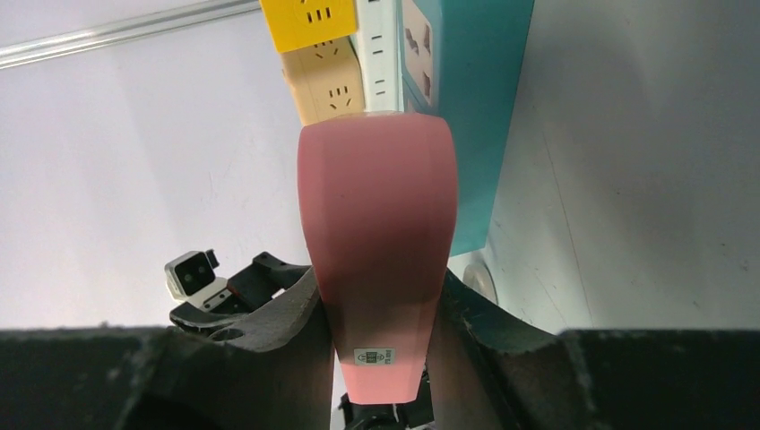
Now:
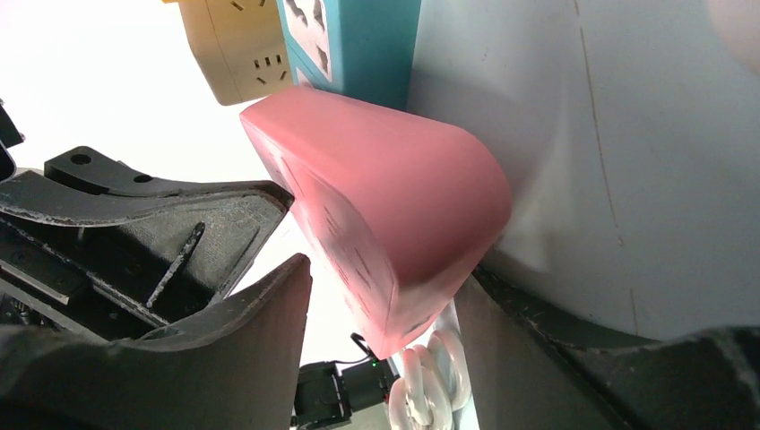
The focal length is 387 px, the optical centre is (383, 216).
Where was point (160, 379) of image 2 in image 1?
on the gripper
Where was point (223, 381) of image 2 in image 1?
on the gripper
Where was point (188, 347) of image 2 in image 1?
on the gripper
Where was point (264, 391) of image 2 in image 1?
on the gripper
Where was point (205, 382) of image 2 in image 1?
on the gripper
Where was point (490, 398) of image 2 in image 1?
on the gripper
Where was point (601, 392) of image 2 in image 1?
on the gripper
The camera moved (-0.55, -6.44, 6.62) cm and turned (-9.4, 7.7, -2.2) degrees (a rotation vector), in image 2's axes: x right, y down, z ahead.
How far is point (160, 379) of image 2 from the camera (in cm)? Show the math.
In image 1: it moves with the camera, so can't triangulate
Estimated depth ≈ 5.1 cm
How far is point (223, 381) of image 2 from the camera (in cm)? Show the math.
In image 1: it moves with the camera, so can't triangulate
Estimated depth ≈ 6.8 cm
